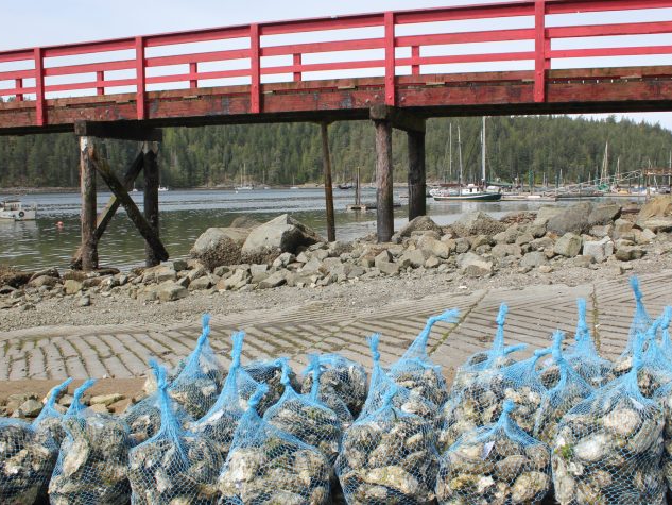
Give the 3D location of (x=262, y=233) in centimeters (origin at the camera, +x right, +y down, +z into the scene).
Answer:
(-149, -39, 1408)

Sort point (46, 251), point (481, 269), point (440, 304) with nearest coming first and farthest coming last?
point (440, 304) < point (481, 269) < point (46, 251)

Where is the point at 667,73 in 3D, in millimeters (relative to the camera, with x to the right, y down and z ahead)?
(5804, -3126, 11802)

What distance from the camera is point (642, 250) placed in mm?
10186

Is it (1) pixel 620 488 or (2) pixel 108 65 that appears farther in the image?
(2) pixel 108 65

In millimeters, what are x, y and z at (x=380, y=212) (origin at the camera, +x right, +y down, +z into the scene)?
(904, -815, 13849)

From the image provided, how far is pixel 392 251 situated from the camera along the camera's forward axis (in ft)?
39.7

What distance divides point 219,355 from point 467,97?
8.10 metres

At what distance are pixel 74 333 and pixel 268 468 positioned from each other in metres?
6.52

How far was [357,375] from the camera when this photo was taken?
4.61 metres

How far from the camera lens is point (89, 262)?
16.3 meters

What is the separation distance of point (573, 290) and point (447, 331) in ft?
7.97

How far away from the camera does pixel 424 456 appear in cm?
362

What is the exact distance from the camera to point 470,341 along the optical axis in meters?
6.49

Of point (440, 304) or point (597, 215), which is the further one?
point (597, 215)

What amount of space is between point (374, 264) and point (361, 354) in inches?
206

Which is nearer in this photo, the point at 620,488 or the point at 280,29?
the point at 620,488

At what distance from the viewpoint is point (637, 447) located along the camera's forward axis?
3.26 m

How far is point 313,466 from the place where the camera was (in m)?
3.60

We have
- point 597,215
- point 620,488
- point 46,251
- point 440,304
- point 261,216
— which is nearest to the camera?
point 620,488

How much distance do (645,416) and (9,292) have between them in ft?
45.2

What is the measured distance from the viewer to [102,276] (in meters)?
15.0

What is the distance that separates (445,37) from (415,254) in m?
4.24
